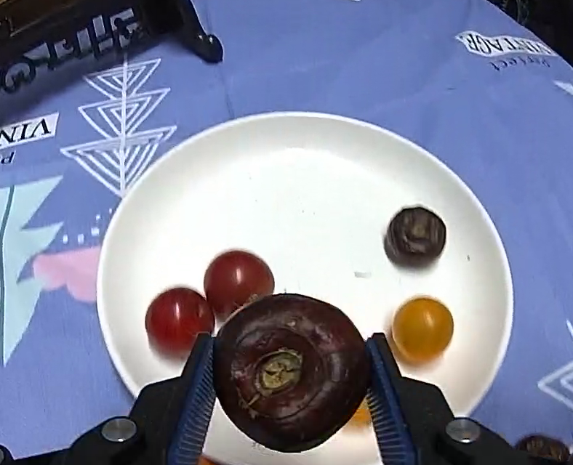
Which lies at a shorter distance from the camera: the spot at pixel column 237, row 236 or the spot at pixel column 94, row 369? the spot at pixel column 94, row 369
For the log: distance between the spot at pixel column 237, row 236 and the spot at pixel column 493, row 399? 0.200m
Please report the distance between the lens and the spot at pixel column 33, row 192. 0.329m
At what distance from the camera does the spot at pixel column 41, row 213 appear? 0.317m
